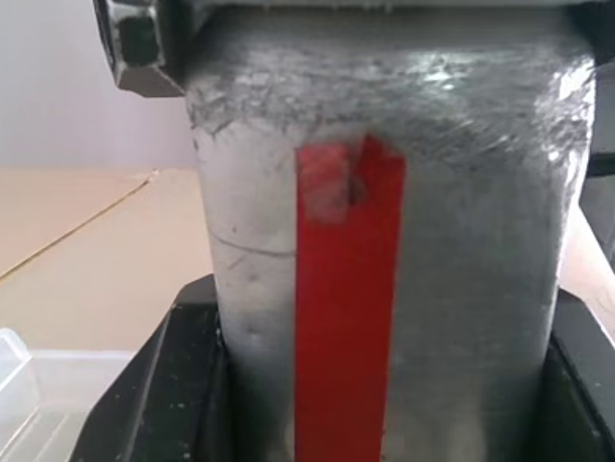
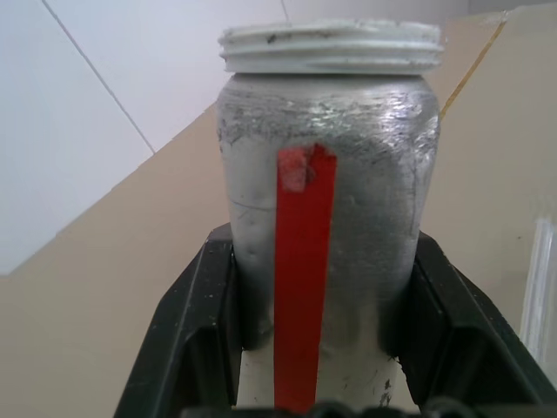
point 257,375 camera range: 80 millimetres.
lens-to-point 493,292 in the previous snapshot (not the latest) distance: 61 millimetres.
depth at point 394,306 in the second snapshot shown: 69 millimetres.
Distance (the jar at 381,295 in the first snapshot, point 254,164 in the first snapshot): 18 millimetres.
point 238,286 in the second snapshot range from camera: 73 millimetres.
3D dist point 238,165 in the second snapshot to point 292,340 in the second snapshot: 35 millimetres.
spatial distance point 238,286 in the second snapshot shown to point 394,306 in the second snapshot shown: 32 millimetres.
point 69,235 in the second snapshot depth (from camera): 472 millimetres.
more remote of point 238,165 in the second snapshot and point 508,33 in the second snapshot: Point 508,33 in the second snapshot.
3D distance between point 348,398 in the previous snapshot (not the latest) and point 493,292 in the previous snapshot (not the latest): 18 millimetres.
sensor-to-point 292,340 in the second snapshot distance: 66 millimetres.
